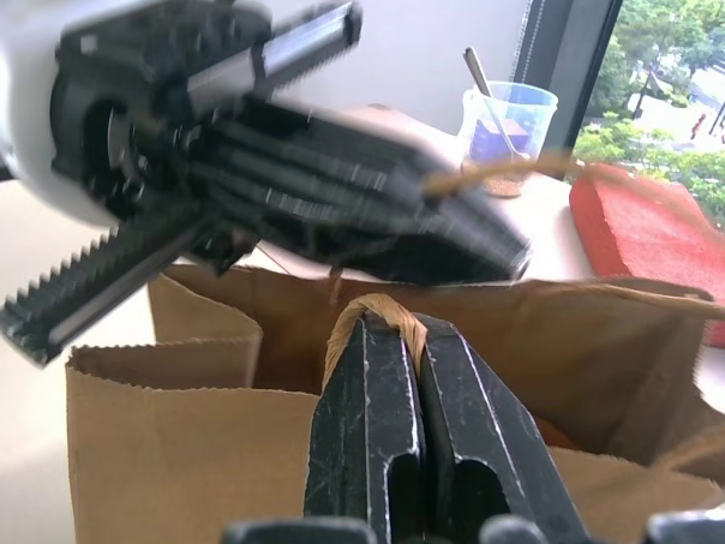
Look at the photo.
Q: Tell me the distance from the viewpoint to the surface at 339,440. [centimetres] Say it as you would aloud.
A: six centimetres
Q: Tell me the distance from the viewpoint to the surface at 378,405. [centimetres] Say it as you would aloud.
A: six centimetres
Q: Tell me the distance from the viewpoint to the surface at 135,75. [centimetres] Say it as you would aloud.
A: ten centimetres
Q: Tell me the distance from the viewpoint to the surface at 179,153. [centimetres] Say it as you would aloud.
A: eleven centimetres
